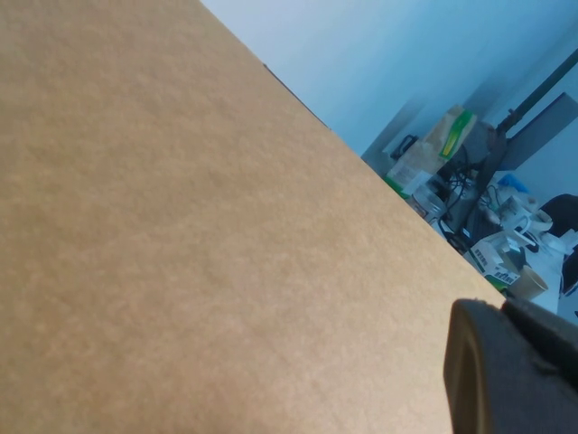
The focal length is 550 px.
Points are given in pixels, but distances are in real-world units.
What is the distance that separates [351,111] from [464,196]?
0.643 meters

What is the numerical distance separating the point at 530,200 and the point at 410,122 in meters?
0.581

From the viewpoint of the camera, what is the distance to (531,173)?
1.658 metres

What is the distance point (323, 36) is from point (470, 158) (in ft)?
2.900

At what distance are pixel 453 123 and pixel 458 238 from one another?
27.5cm

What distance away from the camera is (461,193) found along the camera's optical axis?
1.519 m

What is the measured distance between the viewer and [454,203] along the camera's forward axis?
1.482 metres

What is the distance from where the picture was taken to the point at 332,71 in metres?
0.864

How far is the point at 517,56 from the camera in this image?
4.705 ft

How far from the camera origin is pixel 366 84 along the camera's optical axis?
0.976 meters

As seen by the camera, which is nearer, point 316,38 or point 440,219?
point 316,38

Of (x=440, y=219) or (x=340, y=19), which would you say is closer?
(x=340, y=19)

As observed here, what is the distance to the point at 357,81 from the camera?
944 millimetres

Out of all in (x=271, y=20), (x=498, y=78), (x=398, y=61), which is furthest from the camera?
(x=498, y=78)

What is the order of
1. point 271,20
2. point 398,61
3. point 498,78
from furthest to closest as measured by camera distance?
point 498,78 > point 398,61 > point 271,20

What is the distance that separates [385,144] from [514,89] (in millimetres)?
624

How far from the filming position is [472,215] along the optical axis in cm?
150.3

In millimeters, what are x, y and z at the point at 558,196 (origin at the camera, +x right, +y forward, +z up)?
(799, 1621, 75)

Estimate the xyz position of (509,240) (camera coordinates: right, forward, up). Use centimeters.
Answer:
(58.3, 143.7, -4.6)

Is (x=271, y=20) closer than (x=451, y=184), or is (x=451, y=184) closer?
(x=271, y=20)

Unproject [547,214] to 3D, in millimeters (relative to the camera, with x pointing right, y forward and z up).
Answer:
(766, 1617, 22)

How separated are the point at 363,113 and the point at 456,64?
29.3cm

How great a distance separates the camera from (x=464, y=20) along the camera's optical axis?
3.509 ft
